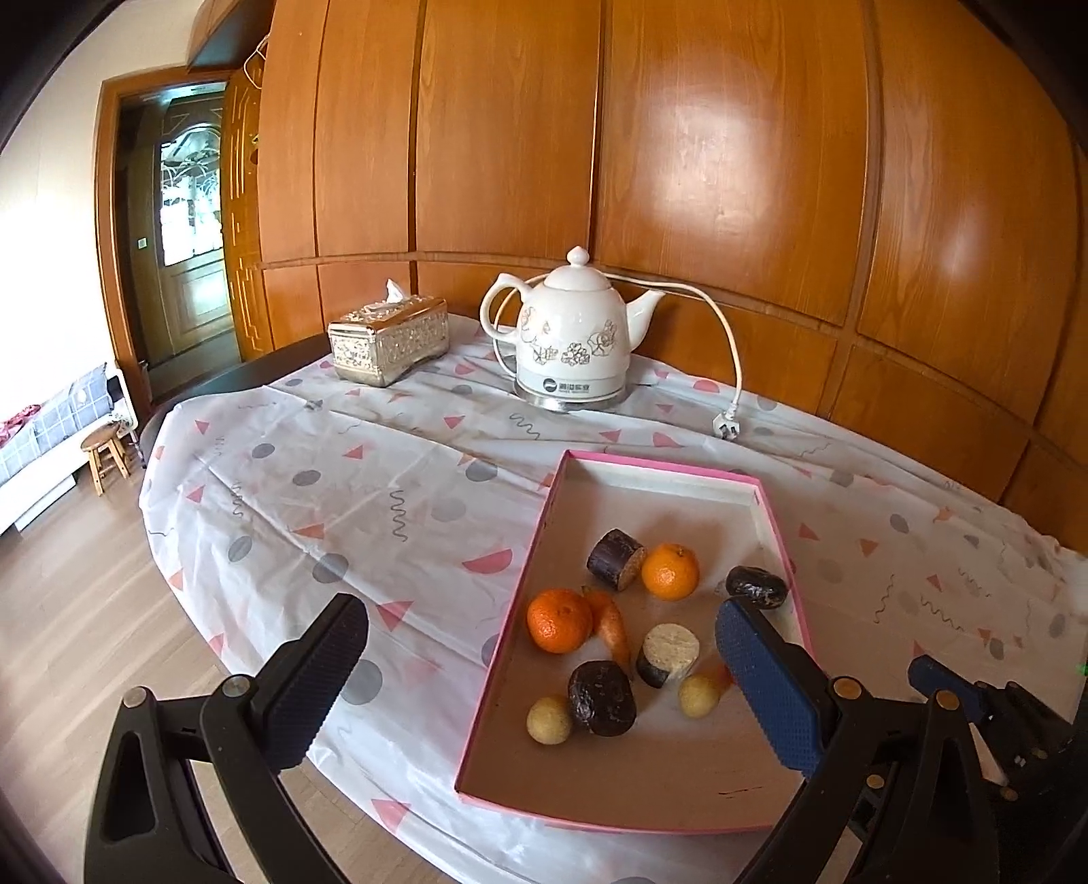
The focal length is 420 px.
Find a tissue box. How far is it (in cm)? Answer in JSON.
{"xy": [383, 338], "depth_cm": 53.5}
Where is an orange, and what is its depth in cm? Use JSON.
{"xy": [557, 618], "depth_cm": 22.1}
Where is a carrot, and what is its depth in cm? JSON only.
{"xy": [610, 627], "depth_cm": 23.6}
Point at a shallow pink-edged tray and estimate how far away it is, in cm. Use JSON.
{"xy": [678, 774], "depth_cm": 17.0}
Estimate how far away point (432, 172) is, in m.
0.601
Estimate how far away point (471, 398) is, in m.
0.531
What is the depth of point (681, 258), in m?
0.495
